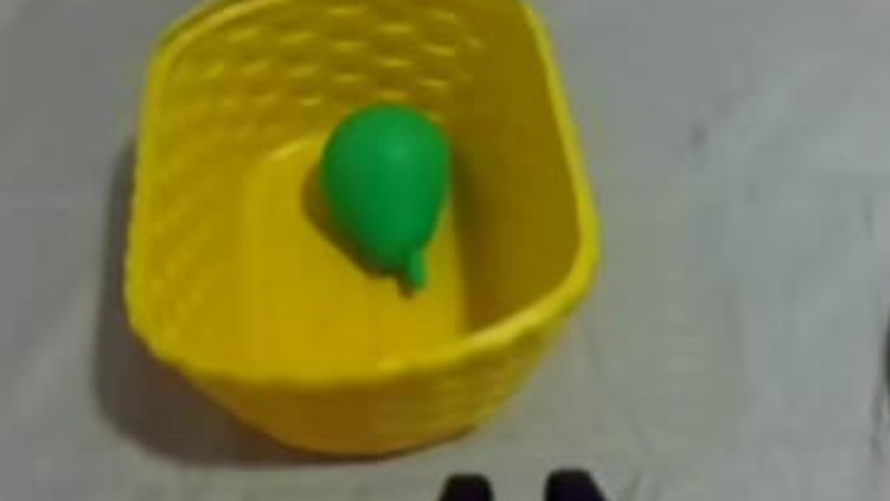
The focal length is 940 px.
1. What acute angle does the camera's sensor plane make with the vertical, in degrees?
55 deg
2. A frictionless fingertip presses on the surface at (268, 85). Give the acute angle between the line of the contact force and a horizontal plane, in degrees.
6 deg
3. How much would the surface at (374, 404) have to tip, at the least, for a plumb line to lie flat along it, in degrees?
7 deg
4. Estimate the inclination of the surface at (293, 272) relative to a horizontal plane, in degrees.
0 deg
